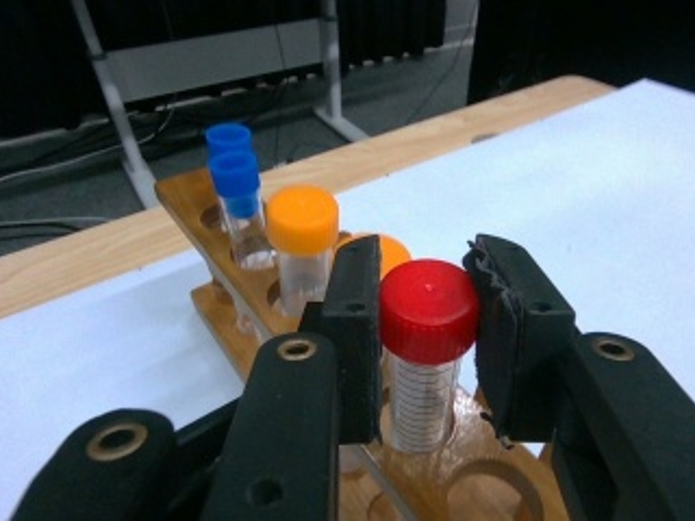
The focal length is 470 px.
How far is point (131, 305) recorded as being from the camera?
0.953 feet

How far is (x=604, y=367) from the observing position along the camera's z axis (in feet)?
0.209

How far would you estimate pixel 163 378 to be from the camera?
24.8 cm

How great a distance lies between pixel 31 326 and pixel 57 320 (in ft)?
0.045

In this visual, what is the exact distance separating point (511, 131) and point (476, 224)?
0.542 feet

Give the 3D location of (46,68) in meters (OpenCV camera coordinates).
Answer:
(-1.064, -0.684, 1.749)

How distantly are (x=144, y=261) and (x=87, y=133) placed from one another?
181.8cm

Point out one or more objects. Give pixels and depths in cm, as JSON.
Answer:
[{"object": "red-capped tube", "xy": [422, 367], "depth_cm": 8.5}]

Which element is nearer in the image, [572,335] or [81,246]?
[572,335]

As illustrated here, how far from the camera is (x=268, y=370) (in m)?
0.066

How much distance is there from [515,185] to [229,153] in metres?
0.275

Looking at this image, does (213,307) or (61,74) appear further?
(61,74)

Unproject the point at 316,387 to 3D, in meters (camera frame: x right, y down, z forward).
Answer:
(-0.004, 0.017, 0.063)

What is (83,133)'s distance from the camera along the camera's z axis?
1.882 m

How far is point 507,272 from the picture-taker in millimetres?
81

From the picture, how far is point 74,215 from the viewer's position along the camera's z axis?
1.472 m

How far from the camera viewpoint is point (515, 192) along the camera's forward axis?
0.370 metres

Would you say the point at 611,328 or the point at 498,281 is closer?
the point at 498,281
